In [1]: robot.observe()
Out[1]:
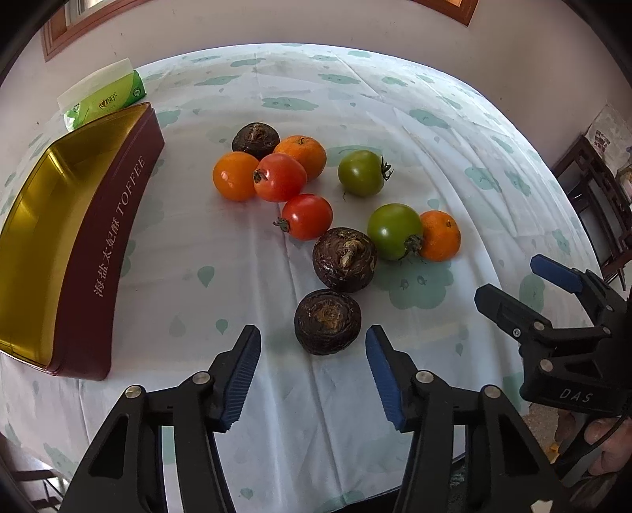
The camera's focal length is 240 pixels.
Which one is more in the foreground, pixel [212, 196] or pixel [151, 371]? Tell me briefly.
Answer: Pixel [151, 371], it seems.
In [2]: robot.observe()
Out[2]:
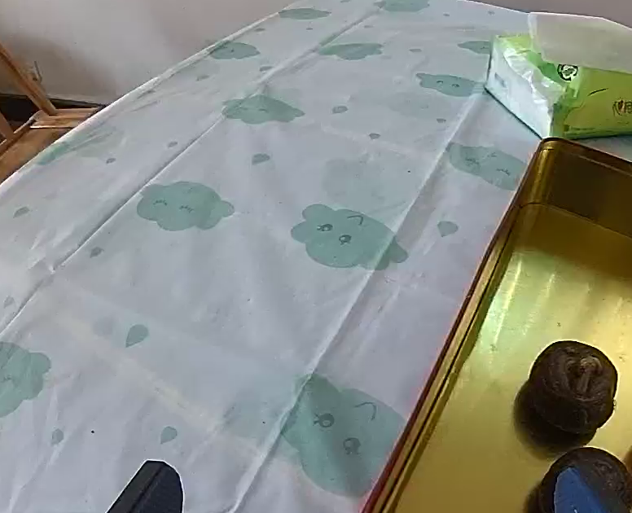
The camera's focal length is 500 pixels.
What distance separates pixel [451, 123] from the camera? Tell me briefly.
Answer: Its depth is about 359 mm.
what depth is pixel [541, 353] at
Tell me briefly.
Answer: I'd say 190 mm.
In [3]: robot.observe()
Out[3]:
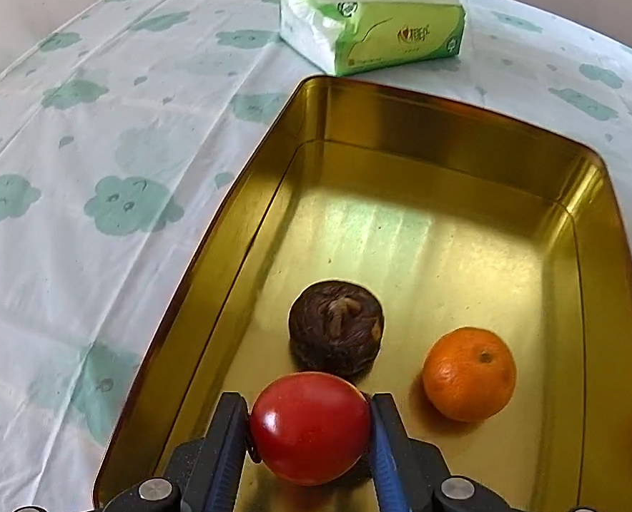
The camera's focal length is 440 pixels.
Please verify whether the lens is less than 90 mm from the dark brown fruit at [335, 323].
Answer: no
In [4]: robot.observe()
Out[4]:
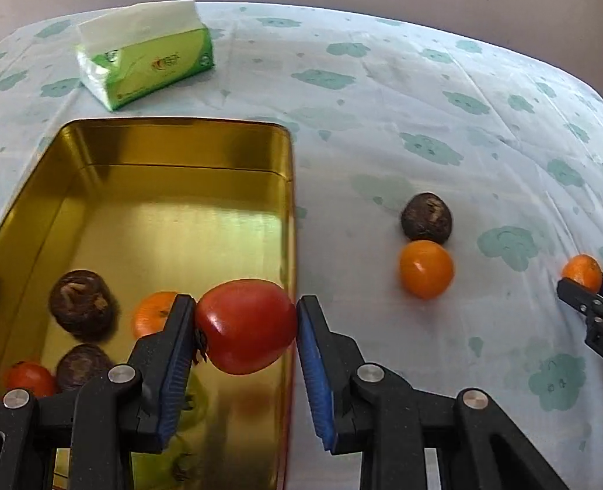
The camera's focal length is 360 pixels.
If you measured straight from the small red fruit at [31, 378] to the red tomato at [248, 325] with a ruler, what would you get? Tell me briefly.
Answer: It's about 136 mm.
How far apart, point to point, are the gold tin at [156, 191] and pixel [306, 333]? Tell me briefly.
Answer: The distance is about 197 mm.
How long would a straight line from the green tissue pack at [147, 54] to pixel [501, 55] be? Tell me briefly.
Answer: Around 622 mm.
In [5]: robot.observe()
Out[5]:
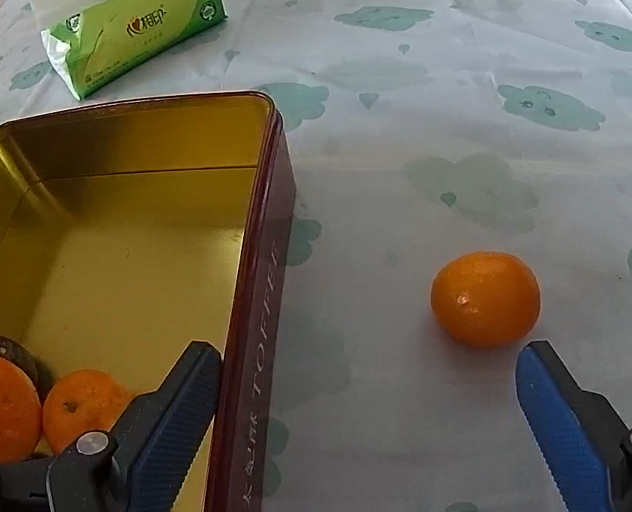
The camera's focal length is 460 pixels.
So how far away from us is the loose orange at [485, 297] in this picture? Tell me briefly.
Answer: Maybe 151 mm.
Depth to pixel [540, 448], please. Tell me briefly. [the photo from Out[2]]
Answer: About 176 mm from the camera.
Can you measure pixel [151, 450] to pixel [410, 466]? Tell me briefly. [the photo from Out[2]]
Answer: I get 106 mm.
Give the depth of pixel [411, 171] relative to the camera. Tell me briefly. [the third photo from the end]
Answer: I'd say 256 mm.
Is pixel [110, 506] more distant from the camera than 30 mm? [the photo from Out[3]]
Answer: yes
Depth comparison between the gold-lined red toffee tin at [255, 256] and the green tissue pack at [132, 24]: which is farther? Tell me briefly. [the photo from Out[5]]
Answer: That's the green tissue pack.
